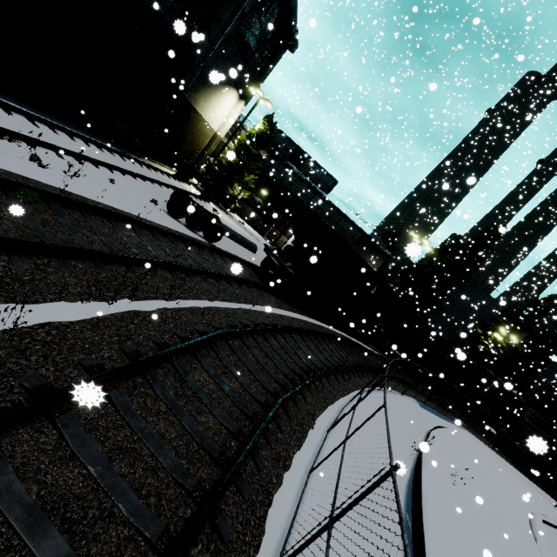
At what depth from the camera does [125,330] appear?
16.3ft

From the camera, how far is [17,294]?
13.4ft

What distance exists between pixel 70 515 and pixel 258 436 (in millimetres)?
2710

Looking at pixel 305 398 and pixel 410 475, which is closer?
pixel 305 398

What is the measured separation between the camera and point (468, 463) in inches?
555

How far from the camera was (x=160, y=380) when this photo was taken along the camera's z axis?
4.49m

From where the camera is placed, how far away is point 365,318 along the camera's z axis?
20.0 m

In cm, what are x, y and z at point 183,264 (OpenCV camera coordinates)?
(-311, -47, 909)

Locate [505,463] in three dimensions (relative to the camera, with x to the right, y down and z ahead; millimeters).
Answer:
(18138, 14796, 22281)

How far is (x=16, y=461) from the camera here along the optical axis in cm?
261

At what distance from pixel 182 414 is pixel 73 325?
7.18ft

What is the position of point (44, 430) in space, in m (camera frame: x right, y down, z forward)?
(-2.47, 1.61, 2.94)

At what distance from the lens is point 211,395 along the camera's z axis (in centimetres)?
515

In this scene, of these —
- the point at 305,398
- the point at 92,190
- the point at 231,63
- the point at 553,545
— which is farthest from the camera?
the point at 231,63

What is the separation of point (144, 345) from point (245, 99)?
89.9 feet

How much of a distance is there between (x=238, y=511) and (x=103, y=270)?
197 inches

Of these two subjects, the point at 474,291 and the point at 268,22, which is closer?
the point at 268,22

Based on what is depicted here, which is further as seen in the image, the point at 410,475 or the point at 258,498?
the point at 410,475

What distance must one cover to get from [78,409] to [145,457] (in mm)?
996

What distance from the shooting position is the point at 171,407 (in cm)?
425

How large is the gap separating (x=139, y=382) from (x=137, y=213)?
25.4ft

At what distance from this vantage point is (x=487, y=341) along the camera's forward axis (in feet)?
108

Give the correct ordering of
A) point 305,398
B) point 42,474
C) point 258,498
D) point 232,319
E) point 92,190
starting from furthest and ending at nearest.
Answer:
point 92,190 → point 232,319 → point 305,398 → point 258,498 → point 42,474
